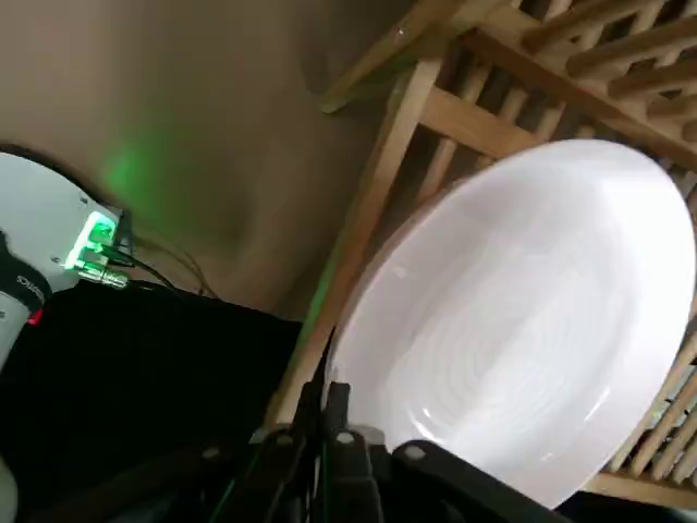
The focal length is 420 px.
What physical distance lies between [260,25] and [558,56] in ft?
0.759

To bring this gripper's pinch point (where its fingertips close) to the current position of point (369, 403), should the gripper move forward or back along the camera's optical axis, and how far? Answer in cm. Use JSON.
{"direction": "forward", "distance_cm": 2.6}

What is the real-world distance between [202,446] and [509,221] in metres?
0.145

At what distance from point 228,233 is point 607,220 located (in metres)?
0.453

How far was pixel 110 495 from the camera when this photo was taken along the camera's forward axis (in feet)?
0.285

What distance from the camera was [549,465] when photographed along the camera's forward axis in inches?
8.91

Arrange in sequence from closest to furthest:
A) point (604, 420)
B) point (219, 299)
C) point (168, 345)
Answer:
1. point (604, 420)
2. point (168, 345)
3. point (219, 299)

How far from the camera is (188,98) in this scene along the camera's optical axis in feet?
1.240

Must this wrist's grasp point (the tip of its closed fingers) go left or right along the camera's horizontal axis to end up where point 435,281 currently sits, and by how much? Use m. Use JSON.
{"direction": "right", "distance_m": 0.045}

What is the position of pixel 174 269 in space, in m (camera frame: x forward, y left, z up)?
(0.645, 0.269, -0.003)

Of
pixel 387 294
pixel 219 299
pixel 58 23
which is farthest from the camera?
pixel 219 299

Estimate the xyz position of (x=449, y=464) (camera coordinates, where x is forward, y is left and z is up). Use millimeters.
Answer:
(98, -23, -46)

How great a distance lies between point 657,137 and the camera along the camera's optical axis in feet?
0.658

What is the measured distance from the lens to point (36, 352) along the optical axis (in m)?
0.540

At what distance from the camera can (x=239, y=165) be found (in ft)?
1.447

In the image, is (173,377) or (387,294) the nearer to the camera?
(387,294)

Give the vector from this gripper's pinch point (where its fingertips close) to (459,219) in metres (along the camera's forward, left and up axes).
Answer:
(0.012, -0.051, 0.070)

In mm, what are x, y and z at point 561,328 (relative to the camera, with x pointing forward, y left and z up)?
(220, -110, -32)

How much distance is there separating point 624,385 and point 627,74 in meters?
0.159

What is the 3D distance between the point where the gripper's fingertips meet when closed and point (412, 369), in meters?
0.056

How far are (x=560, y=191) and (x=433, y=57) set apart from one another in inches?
3.02

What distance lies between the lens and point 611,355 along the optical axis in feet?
0.753

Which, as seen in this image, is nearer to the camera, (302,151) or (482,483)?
(482,483)

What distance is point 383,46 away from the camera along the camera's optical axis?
0.646ft

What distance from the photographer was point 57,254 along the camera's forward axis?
0.470 meters

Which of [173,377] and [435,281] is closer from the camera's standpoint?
[435,281]

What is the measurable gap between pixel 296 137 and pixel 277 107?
3.5cm
